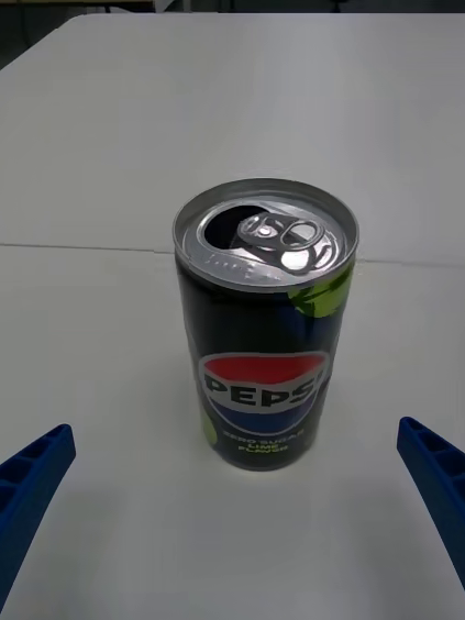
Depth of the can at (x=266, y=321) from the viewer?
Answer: Around 11.5 cm.
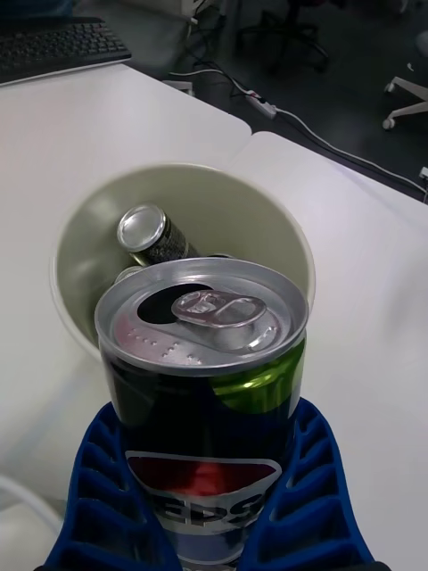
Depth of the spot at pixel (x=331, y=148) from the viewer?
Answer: Around 208.2 cm.
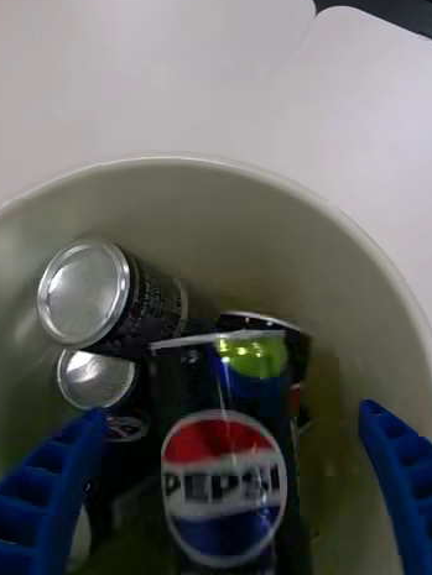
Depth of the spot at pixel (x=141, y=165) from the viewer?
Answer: Around 20.5 cm.
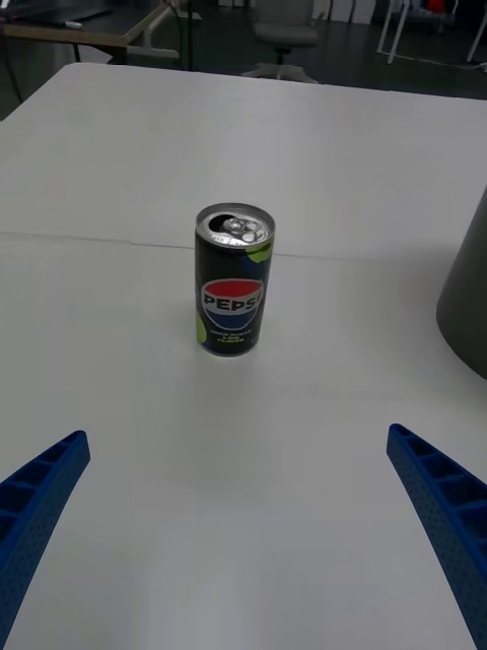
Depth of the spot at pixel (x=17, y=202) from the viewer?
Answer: Around 43.4 cm.
